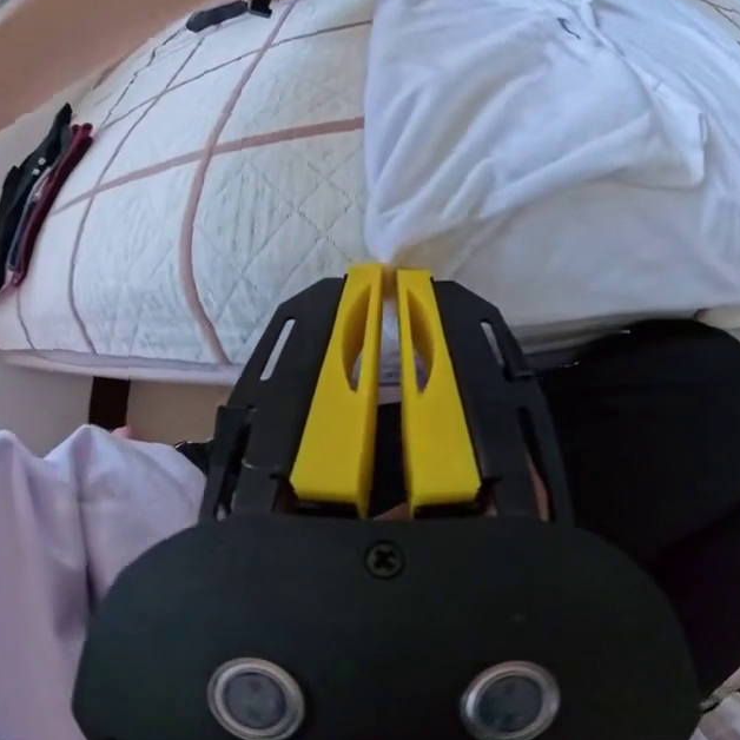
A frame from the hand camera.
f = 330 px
[request] From the camera's point of view, is the spot at x=268, y=449 more than 10 centimetres away? Reply YES or NO.
[reply] NO
[request] Could you check which is nearer to the camera, the spot at x=329, y=450 or the spot at x=149, y=250?
[reply] spot at x=329, y=450
[request] How far is the spot at x=193, y=296 from me, looking through this camera? Measure in cm. Just the number.
[reply] 23.7
[request] Range to the spot at x=433, y=455? Measure in cm. Just the number.
[reply] 6.9
